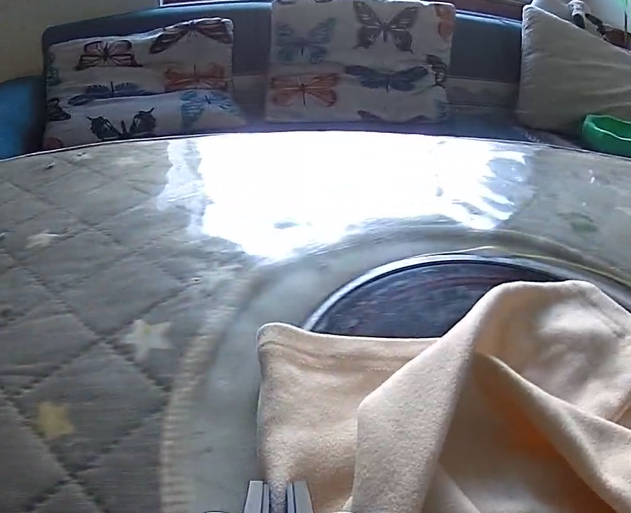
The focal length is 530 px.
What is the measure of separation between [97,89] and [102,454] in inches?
61.85

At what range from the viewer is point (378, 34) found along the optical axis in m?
1.632

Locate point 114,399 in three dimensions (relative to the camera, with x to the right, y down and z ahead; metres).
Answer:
(-0.082, 0.056, 0.199)

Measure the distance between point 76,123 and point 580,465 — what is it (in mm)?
1543

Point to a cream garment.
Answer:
(540, 421)

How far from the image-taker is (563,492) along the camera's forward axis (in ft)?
0.496

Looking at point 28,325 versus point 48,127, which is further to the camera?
point 48,127

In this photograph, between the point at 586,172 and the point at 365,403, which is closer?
the point at 365,403

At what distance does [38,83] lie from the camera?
1.521 metres

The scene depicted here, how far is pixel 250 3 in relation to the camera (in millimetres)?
1630

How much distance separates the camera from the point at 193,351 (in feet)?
0.741

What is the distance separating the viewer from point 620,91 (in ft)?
5.655

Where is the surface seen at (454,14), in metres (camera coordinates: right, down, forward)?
(0.485, -0.868, 1.665)

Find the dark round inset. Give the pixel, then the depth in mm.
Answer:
(442, 299), 273 mm

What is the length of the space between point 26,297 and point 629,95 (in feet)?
6.979

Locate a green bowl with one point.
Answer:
(618, 134)

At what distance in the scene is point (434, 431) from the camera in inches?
5.49

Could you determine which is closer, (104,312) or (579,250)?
(104,312)

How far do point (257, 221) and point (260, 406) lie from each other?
0.546 ft

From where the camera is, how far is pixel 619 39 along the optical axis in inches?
81.65
